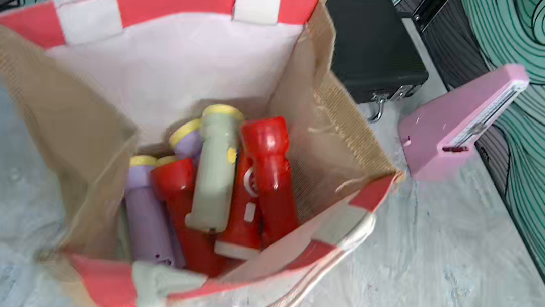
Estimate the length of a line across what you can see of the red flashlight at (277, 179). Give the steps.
Actual size ≈ 3.7 cm
Edge pixels: (254, 183), (290, 177)
Size in pixels = sqrt((290 - 254)^2 + (183 - 177)^2) = 36 px
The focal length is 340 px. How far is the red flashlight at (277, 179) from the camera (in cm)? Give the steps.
Depth = focal length * actual size / size in pixels = 340 * 3.7 / 36 = 34.9 cm
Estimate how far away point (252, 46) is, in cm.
32.0
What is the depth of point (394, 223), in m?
0.536
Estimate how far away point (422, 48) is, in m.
0.724
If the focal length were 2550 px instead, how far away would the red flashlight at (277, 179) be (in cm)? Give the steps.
Depth = focal length * actual size / size in pixels = 2550 * 3.7 / 36 = 262.1 cm
